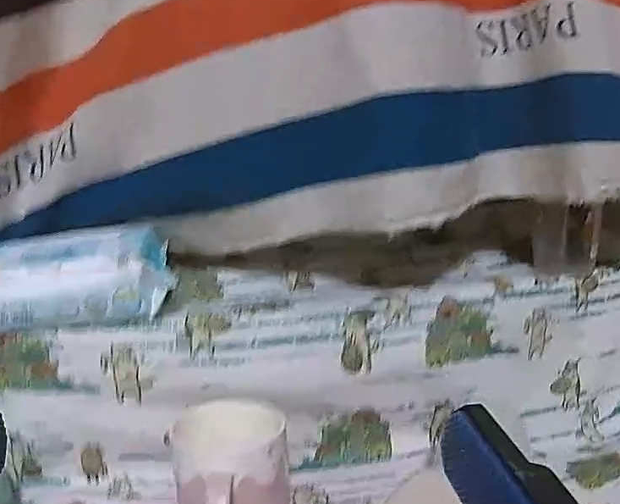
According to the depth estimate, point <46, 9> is 16.5 inches from the camera.
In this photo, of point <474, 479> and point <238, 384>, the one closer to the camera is point <474, 479>.
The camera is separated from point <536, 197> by 19.3 inches.
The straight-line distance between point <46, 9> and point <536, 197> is 20.3 inches.
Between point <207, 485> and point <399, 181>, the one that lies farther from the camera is point <399, 181>.
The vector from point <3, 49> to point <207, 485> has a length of 16.4 inches.
